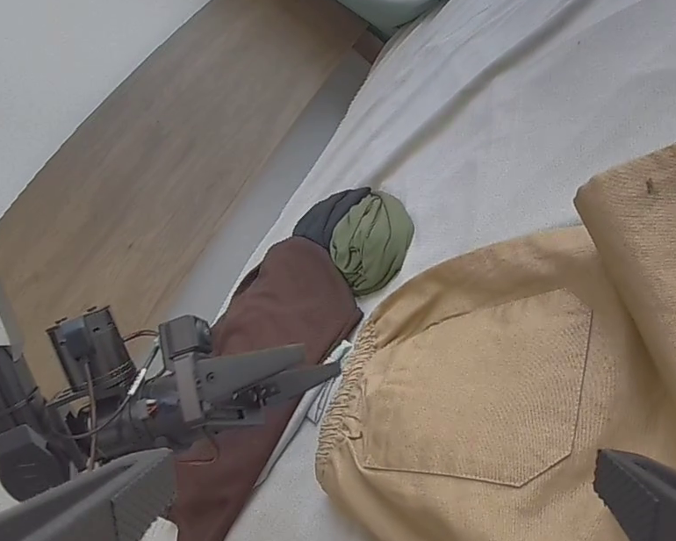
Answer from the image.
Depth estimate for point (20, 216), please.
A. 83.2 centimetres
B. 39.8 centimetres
A. 83.2 centimetres
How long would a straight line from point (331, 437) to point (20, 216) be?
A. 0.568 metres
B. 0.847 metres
B. 0.847 metres
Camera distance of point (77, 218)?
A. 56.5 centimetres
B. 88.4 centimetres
B. 88.4 centimetres
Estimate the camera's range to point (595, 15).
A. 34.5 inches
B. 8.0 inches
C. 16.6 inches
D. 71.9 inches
C. 16.6 inches
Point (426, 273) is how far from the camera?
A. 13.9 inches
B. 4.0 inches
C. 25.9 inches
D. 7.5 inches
A. 13.9 inches
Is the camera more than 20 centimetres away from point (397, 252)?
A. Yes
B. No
A. Yes
